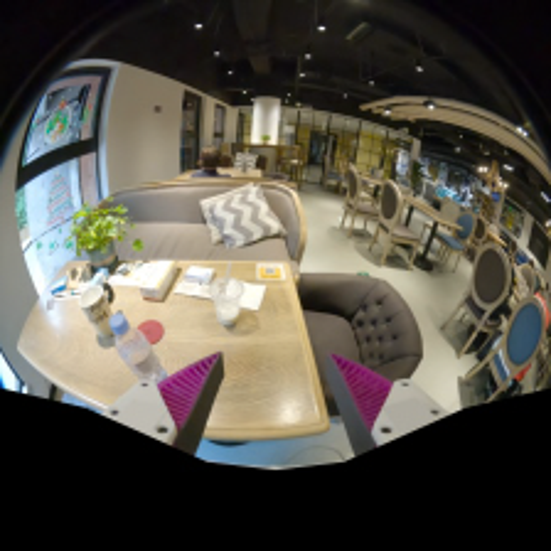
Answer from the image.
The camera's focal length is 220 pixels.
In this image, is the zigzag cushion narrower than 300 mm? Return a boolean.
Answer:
False
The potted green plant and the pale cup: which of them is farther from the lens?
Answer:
The potted green plant is more distant.
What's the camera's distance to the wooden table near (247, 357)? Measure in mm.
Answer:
It's roughly 485 mm from the lens.
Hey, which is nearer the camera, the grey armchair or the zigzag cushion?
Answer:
Should be the grey armchair.
